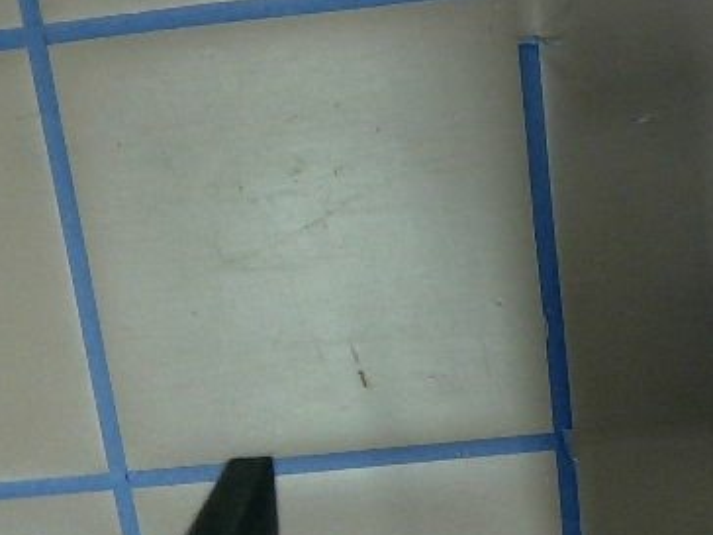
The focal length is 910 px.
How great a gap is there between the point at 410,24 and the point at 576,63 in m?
0.083

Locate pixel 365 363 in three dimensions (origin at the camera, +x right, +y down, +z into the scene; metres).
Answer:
(0.005, 0.050, 0.484)

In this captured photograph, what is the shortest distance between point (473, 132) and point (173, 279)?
0.173m

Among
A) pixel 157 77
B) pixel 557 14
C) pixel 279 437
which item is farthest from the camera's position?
pixel 279 437

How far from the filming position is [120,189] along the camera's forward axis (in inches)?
18.78

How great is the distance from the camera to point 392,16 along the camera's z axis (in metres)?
0.433

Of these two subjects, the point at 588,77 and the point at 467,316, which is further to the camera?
the point at 467,316

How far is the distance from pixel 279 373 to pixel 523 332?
0.429 feet

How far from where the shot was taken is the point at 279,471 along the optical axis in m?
0.508

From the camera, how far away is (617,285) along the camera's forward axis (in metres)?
0.453

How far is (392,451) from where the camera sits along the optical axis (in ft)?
1.625

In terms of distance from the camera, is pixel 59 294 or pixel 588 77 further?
pixel 59 294

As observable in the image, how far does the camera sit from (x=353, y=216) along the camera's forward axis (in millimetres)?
463

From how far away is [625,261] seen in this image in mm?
449

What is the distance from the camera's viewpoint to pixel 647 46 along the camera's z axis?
1.374 feet

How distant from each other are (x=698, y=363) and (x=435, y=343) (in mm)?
136

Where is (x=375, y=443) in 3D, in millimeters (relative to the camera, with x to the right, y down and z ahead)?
(11, 94, 496)

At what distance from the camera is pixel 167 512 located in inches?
20.63

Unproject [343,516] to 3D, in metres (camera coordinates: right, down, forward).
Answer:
(-0.006, 0.134, 0.509)

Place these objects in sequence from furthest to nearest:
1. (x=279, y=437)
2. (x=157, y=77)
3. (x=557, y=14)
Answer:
1. (x=279, y=437)
2. (x=157, y=77)
3. (x=557, y=14)

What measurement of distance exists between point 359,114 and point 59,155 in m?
0.154

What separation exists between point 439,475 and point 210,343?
14.0cm

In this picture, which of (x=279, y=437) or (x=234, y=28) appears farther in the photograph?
(x=279, y=437)
